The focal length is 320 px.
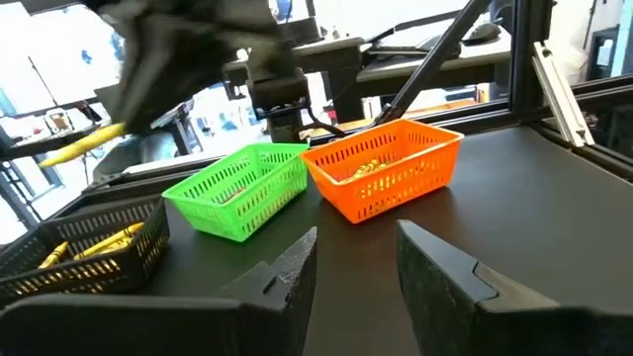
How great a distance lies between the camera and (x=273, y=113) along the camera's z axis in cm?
47.8

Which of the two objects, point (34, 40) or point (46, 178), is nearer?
point (34, 40)

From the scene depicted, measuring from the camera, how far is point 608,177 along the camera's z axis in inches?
12.24

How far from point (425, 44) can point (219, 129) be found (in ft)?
7.036

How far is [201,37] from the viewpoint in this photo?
200 millimetres

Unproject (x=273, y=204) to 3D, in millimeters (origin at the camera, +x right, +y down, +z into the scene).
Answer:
(-53, 27, 370)

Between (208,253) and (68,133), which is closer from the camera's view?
(208,253)

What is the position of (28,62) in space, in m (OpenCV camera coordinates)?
(-2.590, -1.050, 2.819)

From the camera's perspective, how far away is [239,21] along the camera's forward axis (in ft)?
0.645

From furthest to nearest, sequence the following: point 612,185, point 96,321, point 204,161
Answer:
point 204,161 → point 612,185 → point 96,321

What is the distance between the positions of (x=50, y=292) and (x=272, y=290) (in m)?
0.338

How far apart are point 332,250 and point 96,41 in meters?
3.502

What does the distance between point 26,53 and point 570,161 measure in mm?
3902

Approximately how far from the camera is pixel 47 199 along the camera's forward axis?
9.174ft

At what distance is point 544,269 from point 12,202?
3177 mm

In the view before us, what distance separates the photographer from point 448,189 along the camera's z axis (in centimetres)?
35.2

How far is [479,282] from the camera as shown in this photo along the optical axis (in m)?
0.064

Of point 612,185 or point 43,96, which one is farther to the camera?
point 43,96

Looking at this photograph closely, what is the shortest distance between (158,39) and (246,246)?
0.210m

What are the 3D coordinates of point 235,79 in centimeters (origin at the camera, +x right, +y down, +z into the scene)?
(-23.4, -28.4, 89.6)

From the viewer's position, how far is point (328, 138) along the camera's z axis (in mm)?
528

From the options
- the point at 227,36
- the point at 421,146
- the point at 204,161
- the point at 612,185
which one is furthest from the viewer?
the point at 204,161

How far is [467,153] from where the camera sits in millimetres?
416
